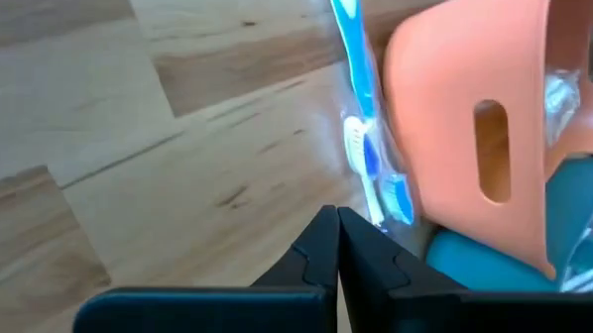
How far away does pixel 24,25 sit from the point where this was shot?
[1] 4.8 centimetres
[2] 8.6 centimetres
[2]
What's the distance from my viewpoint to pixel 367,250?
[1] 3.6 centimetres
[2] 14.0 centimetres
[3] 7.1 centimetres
[3]
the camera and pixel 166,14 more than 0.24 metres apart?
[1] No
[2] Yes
[1]
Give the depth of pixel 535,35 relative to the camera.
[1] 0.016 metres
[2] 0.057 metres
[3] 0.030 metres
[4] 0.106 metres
[4]
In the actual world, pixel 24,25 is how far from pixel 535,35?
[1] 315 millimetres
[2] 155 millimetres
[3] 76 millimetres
[2]
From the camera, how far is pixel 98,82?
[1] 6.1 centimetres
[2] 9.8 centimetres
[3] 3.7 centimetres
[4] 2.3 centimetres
[2]
